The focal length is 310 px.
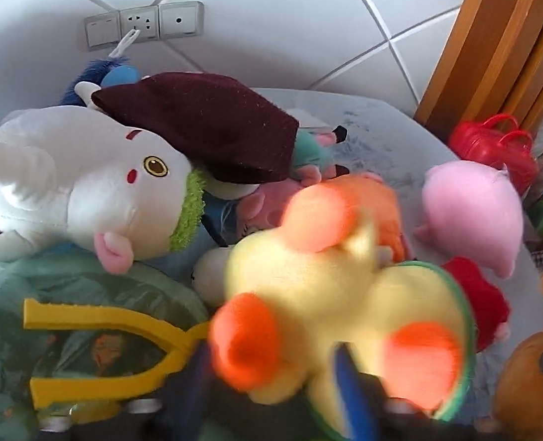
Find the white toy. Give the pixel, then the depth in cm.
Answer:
(71, 192), 17.8 cm

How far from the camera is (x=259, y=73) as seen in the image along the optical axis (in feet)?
2.29

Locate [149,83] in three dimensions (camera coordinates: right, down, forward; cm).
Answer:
(-13.5, -16.1, 30.6)

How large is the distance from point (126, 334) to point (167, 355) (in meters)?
0.03

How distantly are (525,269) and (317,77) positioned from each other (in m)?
0.64

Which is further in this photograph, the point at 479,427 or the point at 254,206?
the point at 254,206

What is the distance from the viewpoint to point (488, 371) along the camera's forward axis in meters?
0.28

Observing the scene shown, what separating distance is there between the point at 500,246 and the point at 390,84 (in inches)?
23.75

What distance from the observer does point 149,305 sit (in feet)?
0.61

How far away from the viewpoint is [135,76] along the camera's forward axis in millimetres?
322

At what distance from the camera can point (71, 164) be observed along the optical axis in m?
0.18

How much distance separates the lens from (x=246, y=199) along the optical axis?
309mm

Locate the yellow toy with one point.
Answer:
(340, 312)

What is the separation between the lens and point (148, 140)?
22.2cm

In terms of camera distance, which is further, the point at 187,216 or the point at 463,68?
the point at 463,68

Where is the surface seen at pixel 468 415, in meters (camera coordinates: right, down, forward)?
(0.229, 0.210, 0.242)

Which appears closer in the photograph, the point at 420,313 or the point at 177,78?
the point at 420,313

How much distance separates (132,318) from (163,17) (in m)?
0.64

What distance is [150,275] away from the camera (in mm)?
208
